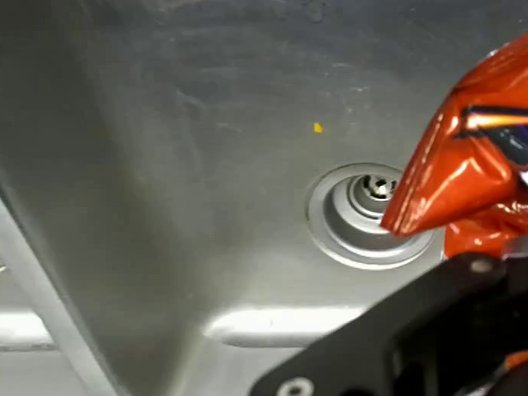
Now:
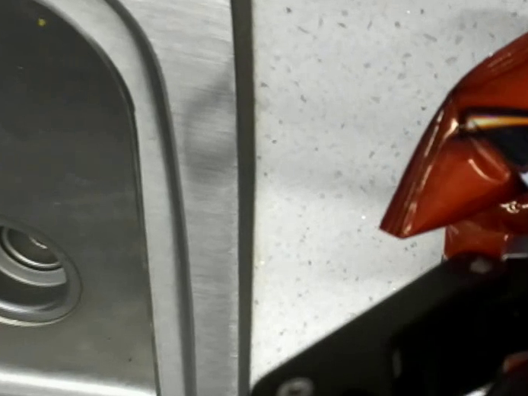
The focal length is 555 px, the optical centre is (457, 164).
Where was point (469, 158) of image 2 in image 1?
moved
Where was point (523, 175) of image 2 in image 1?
moved
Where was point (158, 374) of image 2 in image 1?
out of view
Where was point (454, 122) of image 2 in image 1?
moved
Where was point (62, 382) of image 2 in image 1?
hidden
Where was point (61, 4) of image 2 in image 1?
out of view
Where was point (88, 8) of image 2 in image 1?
out of view
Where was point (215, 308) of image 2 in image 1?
out of view
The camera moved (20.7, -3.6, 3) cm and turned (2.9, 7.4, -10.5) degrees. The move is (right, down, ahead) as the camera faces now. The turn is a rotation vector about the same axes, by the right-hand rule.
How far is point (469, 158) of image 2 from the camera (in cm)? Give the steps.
In image 1: it moved, so can't triangulate
Depth ≈ 14.4 cm
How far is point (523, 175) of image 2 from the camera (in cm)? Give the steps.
In image 1: it moved, so can't triangulate
Depth ≈ 14.1 cm
